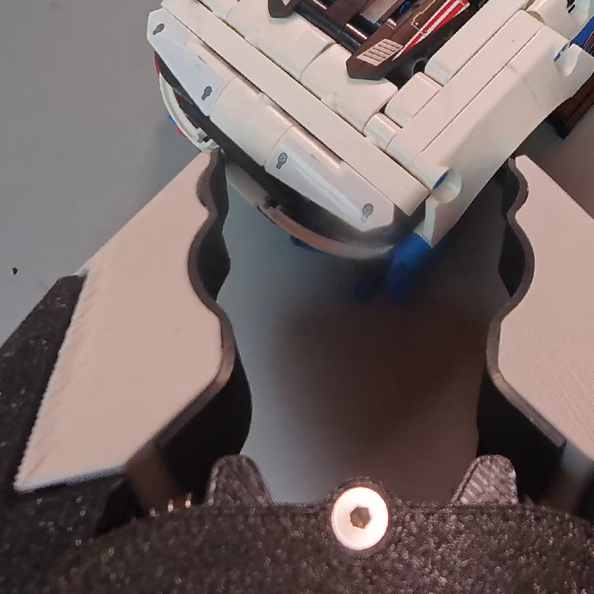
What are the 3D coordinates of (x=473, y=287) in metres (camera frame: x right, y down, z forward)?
(0.057, -0.004, 0.151)

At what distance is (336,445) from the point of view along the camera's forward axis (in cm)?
15.7

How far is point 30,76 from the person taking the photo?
210 millimetres

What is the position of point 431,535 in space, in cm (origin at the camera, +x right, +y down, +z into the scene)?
(1.5, 2.4, 5.4)

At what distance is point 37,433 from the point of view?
0.243 feet

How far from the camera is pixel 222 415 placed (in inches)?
2.98

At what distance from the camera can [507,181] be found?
0.12 metres

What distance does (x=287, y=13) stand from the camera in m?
0.13

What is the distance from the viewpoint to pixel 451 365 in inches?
5.91

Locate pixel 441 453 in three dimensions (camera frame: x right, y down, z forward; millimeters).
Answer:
(44, 44, 148)

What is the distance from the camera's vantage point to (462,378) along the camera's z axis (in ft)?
0.49

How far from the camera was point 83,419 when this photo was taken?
0.246 feet
